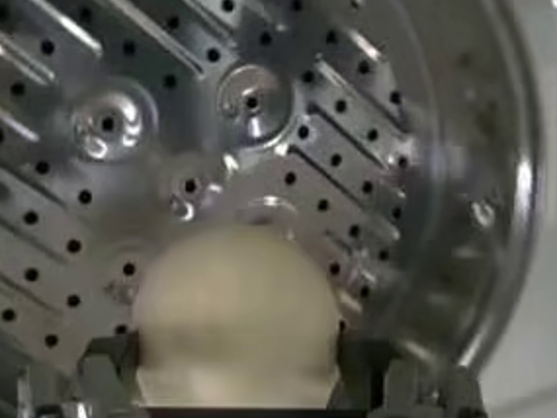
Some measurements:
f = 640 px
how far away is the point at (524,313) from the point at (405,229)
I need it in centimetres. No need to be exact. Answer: Roughly 31 cm.
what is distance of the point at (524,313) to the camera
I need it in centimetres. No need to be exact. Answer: Roughly 60 cm.
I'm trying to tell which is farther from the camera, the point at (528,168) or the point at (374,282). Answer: The point at (374,282).
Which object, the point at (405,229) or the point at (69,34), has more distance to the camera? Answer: The point at (405,229).
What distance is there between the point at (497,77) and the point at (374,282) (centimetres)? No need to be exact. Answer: Roughly 12 cm.
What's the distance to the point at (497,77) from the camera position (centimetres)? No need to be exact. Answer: Roughly 29 cm.
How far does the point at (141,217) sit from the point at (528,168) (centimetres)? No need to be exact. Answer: Roughly 18 cm.
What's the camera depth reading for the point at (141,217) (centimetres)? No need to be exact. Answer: Roughly 30 cm.
